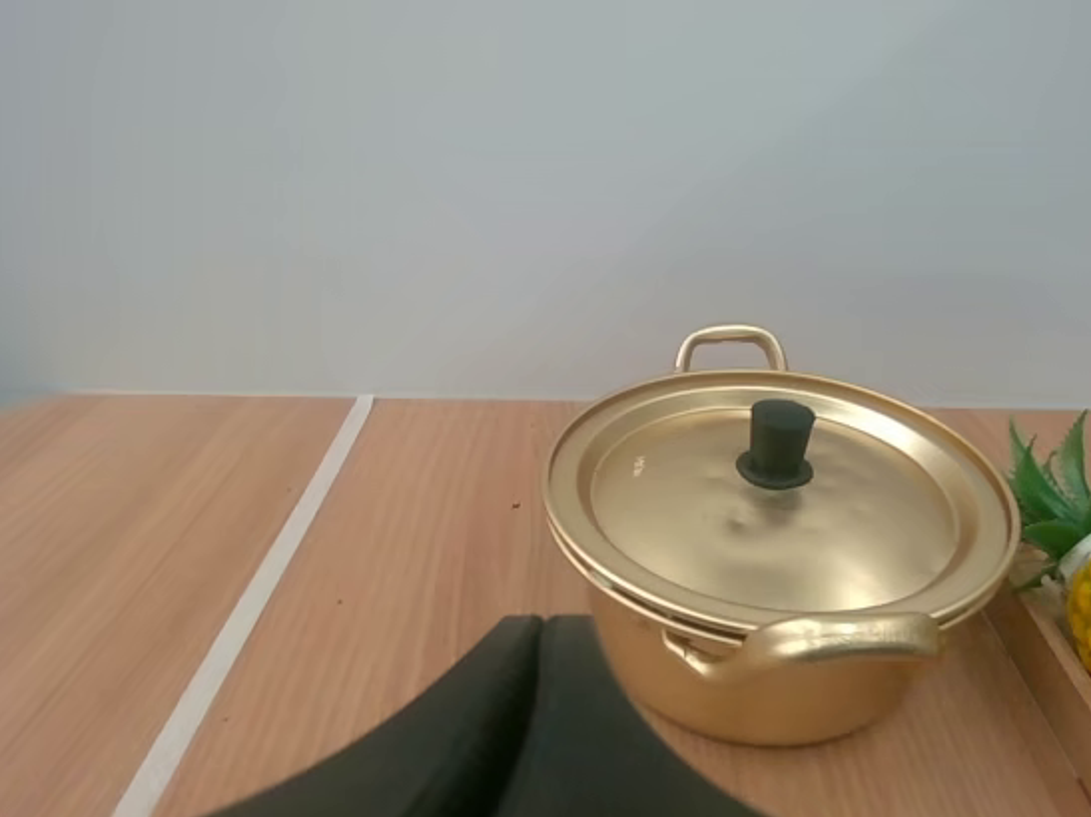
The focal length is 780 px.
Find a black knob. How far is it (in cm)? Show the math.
Position in the image: (776, 441)
Endpoints: (774, 489), (777, 399)
Apparent span = √((777 − 774)² + (489 − 399)²) = 90 px
Actual span ≈ 3.2 cm
Depth = focal length × actual span / apparent span = 780 × 3.2 / 90 = 27.7 cm
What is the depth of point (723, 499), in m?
0.274
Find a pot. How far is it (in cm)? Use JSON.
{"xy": [776, 600], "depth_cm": 23.7}
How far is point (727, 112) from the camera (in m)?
0.406
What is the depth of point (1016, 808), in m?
0.257
